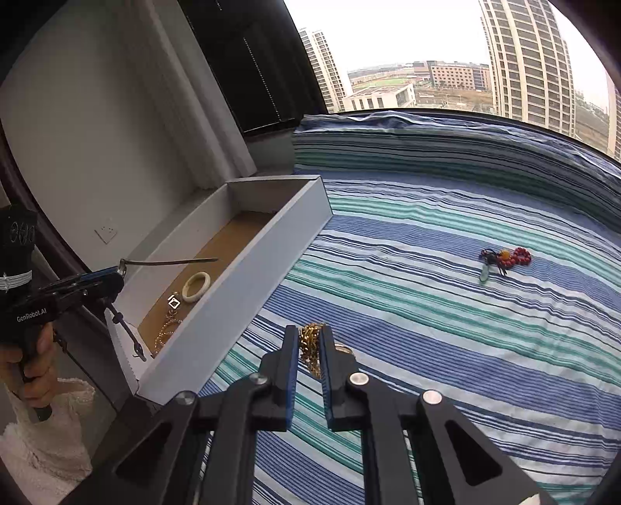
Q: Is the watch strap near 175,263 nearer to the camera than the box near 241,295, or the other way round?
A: The box
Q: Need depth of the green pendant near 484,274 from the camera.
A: Approx. 28.4 centimeters
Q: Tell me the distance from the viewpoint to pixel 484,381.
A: Approx. 19.8 centimeters
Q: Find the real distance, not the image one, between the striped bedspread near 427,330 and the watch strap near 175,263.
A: Approx. 55.8 centimeters
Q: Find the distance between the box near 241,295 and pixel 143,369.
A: Approx. 20.7 centimeters
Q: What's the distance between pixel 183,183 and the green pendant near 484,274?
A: Approx. 117.1 centimeters
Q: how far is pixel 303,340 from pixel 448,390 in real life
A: Approx. 21.7 centimeters
